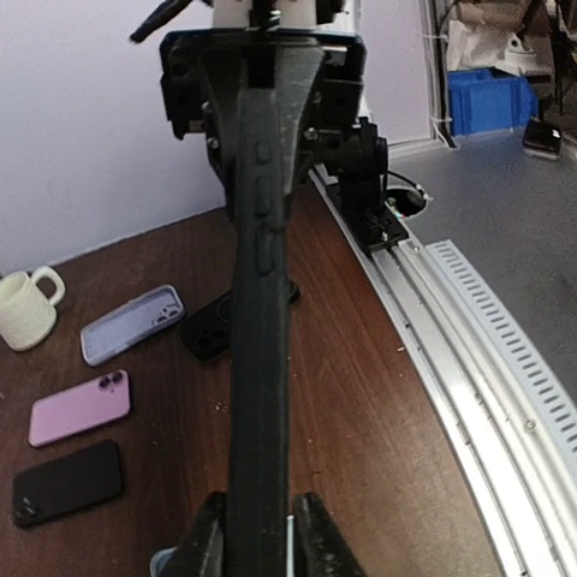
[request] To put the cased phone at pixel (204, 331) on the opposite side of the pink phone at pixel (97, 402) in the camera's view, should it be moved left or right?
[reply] left
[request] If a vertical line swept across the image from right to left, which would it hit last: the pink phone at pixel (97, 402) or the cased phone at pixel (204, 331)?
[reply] the pink phone
